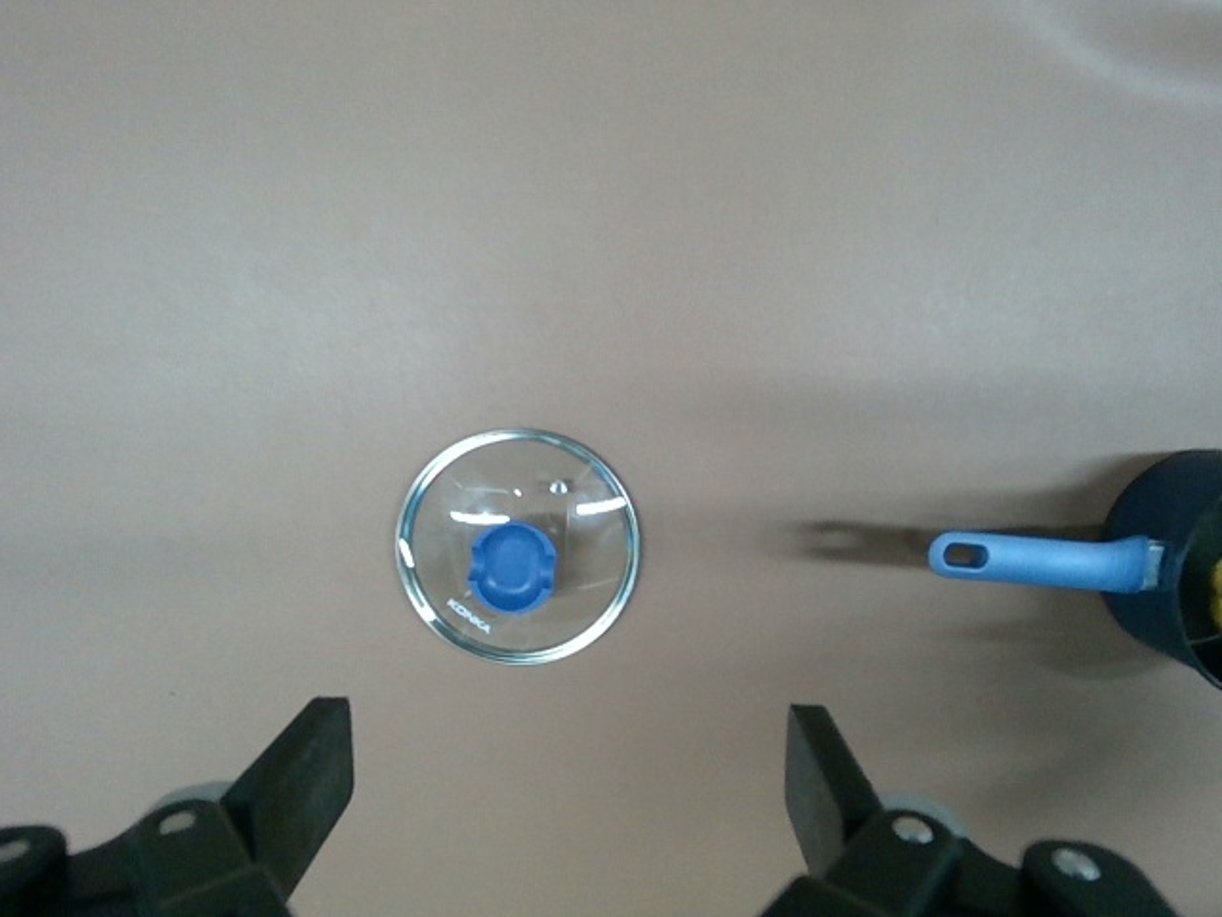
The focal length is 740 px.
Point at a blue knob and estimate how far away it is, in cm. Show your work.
Location: (510, 577)
Edge pixels: (506, 612), (518, 521)
Size in pixels = √((518 − 506)² + (612 − 521)²) = 92 px
True size ≈ 6.2 cm
Depth = focal length × true size ÷ size in pixels = 740 × 6.2 ÷ 92 = 49.9 cm
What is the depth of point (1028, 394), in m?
0.54
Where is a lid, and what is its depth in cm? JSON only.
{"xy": [520, 535], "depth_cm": 48.2}
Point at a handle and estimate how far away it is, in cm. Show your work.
Location: (1121, 564)
Edge pixels: (1044, 585), (1045, 539)
Size in pixels = √((1045 − 1044)² + (585 − 539)²) = 46 px
True size ≈ 2.8 cm
Depth = focal length × true size ÷ size in pixels = 740 × 2.8 ÷ 46 = 45.0 cm
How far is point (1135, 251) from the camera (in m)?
0.53
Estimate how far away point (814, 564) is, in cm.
54.8
